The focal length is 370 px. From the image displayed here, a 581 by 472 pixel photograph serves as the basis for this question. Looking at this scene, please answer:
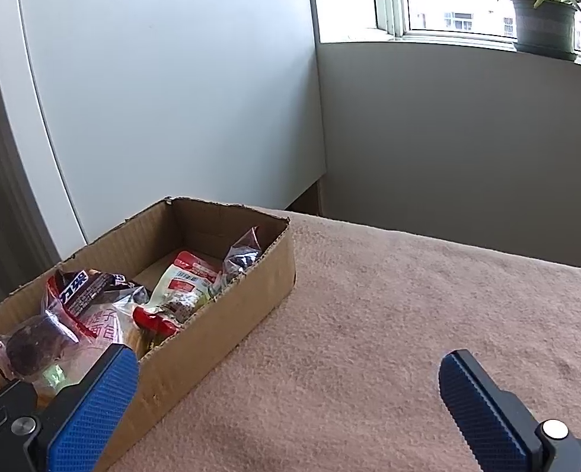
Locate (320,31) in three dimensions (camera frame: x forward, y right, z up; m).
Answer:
(0.712, 0.067, 0.451)

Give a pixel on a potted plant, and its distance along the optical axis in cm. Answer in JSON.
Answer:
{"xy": [545, 19], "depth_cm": 47.0}

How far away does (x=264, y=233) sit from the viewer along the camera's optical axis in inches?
12.58

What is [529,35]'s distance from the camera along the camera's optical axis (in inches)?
20.47

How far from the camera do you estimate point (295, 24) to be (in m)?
0.645

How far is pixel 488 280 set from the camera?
0.972 ft

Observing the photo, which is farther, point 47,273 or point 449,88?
point 449,88

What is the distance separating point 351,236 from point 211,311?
19.9 centimetres

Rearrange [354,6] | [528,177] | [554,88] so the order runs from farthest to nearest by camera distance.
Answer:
[354,6] → [528,177] → [554,88]

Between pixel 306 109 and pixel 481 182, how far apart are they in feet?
1.322

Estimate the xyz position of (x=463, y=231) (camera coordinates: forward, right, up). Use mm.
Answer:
(767, 395, 12)

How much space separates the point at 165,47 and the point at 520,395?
512 mm

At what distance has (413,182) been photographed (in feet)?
2.553

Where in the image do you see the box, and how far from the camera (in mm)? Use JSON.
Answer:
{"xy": [190, 351], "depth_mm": 217}

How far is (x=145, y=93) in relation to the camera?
1.290 ft

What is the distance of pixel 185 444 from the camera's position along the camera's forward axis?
196 mm

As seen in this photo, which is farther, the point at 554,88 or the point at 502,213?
the point at 502,213

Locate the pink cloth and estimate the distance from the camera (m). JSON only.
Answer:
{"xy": [403, 405], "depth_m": 0.209}

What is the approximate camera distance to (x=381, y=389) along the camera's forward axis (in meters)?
0.222

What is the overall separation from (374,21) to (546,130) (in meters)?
0.902
